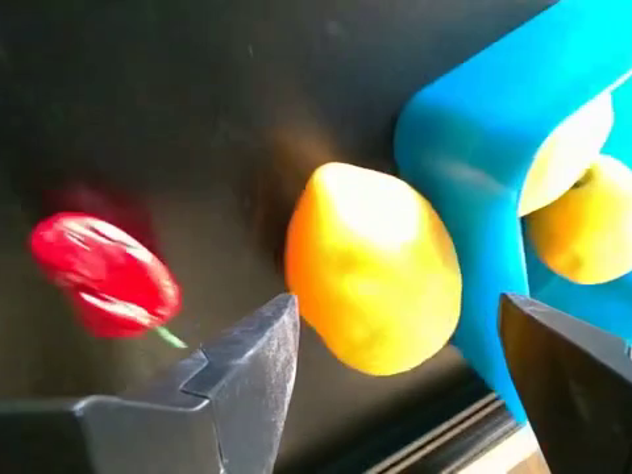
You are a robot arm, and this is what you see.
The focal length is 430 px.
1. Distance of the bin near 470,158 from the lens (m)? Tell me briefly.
Relative to the camera, the bin near 470,158 sits at a depth of 0.121 m.
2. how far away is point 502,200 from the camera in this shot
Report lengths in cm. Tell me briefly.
In this image, the depth of point 502,200 is roughly 11.2 cm.
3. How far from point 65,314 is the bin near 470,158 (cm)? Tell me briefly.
The estimated distance from point 65,314 to the bin near 470,158 is 12.8 cm.
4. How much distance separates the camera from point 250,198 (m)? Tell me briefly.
Along the camera's viewing axis, point 250,198 is 0.147 m out.
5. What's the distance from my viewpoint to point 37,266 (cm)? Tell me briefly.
Point 37,266 appears at a camera distance of 12.6 cm.
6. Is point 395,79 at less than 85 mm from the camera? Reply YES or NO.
NO
